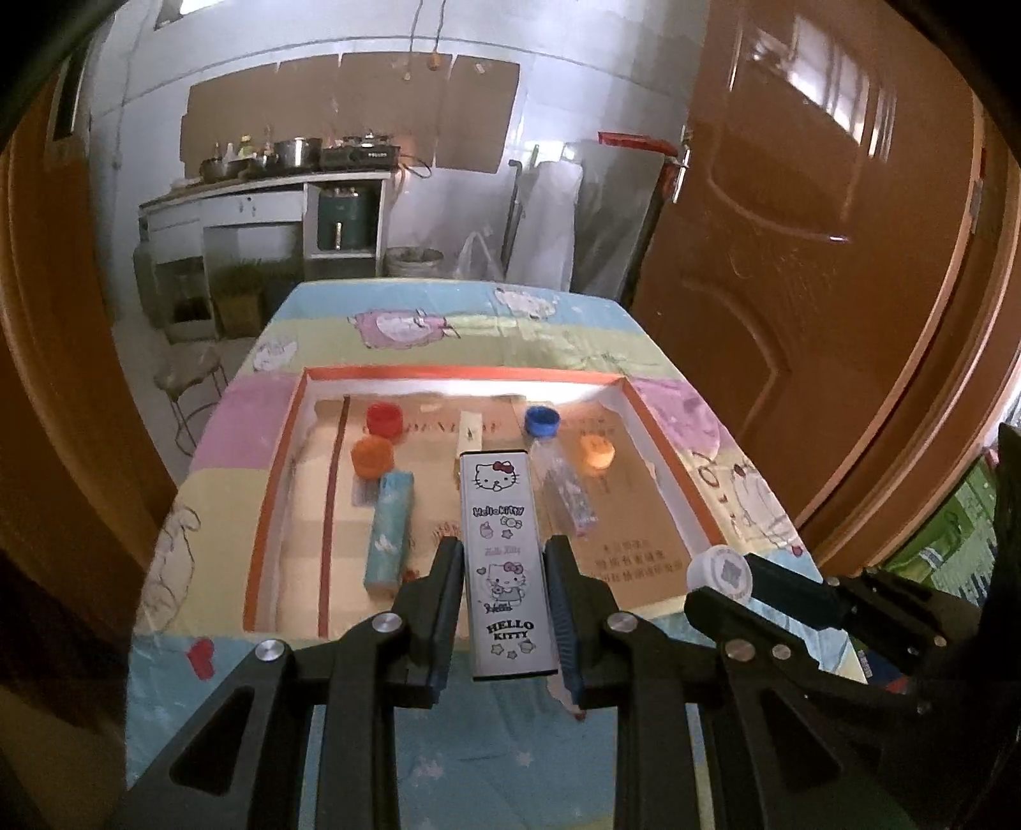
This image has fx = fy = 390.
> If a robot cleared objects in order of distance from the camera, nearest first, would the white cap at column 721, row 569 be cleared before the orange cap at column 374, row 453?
Yes.
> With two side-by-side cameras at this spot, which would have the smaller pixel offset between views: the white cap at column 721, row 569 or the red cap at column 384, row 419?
The red cap.
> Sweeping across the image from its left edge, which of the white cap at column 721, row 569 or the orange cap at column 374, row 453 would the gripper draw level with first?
The orange cap.
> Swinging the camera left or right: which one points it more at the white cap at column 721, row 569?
Right.
